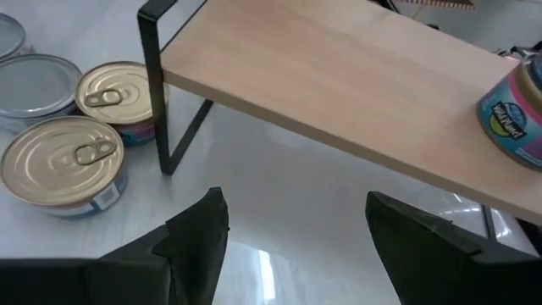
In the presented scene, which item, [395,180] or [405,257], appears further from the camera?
[395,180]

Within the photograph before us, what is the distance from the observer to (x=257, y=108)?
17.3cm

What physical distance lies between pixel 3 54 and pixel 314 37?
313 millimetres

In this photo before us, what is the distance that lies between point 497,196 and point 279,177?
199mm

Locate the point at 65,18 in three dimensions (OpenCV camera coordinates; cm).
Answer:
(-28.2, -18.3, 36.5)

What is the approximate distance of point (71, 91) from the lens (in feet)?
0.892

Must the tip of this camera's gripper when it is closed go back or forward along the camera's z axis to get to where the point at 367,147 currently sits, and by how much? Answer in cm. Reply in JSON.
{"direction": "forward", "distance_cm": 6.5}

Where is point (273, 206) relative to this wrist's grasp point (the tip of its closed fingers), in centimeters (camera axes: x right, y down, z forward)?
(-1.3, 3.7, 18.8)

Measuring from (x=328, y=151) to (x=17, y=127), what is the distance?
1.077 feet

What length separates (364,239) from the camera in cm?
30.2

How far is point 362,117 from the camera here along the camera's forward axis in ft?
0.606

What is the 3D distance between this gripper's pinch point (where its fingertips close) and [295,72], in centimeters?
11.3

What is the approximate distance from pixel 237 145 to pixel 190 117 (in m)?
0.066

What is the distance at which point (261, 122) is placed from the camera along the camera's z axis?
1.171 ft

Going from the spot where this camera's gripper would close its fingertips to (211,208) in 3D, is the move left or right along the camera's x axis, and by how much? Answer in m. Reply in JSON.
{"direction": "left", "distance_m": 0.031}

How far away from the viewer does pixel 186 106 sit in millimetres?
340

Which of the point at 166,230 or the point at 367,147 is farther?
the point at 367,147

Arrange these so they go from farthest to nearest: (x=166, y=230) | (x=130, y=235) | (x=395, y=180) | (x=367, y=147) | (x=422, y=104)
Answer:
(x=395, y=180), (x=130, y=235), (x=422, y=104), (x=367, y=147), (x=166, y=230)

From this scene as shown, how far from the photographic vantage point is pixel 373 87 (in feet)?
0.669

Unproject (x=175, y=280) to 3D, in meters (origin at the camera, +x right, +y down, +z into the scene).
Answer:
(-0.022, 0.028, 0.061)

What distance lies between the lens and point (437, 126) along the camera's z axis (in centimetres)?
19.8

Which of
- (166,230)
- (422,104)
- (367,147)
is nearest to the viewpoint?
(166,230)

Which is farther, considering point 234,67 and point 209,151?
point 209,151

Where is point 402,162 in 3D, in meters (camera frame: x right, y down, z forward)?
(0.081, 0.005, 0.174)

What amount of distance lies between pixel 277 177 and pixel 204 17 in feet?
0.594

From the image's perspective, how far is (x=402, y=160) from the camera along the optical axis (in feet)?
0.572

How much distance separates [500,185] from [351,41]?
15.3 cm
